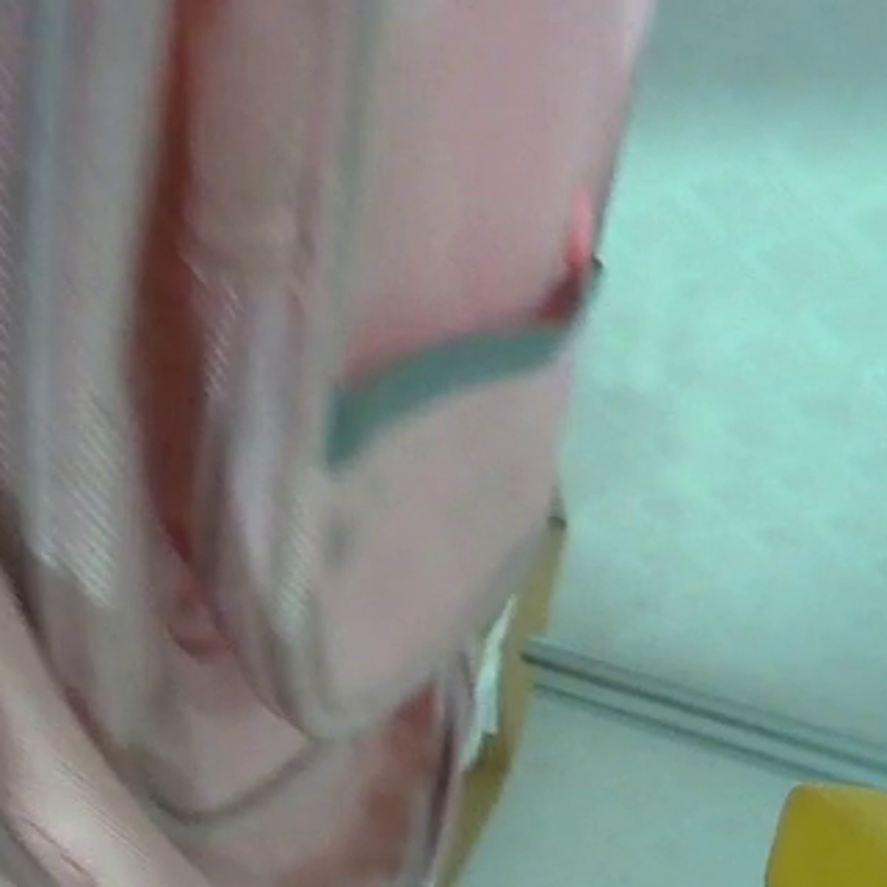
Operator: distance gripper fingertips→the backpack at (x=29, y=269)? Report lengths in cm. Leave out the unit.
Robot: 6.1
